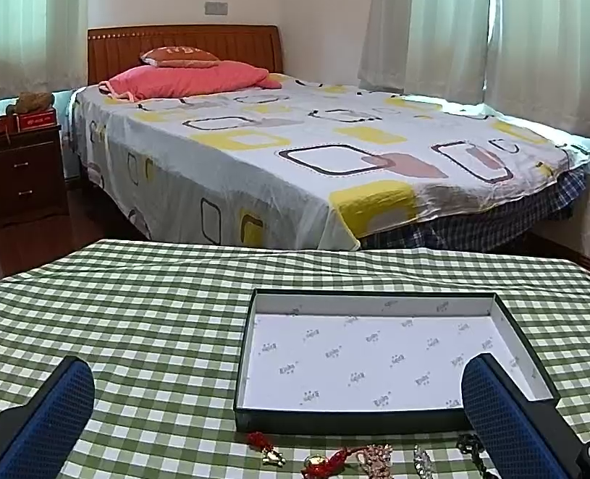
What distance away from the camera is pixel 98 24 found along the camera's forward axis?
2.150 metres

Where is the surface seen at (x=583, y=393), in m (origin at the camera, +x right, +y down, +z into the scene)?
(0.333, 0.177, 0.411)

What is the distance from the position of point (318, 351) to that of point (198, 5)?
2.653 meters

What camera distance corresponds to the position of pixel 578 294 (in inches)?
23.93

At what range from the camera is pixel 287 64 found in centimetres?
291.0

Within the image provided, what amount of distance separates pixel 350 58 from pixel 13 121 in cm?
188.4

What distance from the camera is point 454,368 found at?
0.464m

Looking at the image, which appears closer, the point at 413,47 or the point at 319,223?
the point at 319,223

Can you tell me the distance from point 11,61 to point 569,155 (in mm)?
2626

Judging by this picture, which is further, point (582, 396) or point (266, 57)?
point (266, 57)

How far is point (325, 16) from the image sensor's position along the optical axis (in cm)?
252.7

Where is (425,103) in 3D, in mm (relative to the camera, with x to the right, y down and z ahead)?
(635, -659, 2032)

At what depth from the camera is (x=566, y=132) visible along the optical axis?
150.1cm

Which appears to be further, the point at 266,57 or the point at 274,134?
the point at 266,57

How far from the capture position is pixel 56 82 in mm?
2023

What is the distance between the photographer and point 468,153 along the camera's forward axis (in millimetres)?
1226

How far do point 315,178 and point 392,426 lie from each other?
56.4 cm

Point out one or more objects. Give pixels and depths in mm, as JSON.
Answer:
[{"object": "red charm", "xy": [324, 465], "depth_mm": 337}, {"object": "nightstand", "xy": [22, 174], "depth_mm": 1848}, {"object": "bed", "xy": [315, 153], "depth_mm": 1023}, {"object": "dark shallow box", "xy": [388, 359], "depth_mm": 480}, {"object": "green checked table", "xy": [135, 348], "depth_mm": 476}]
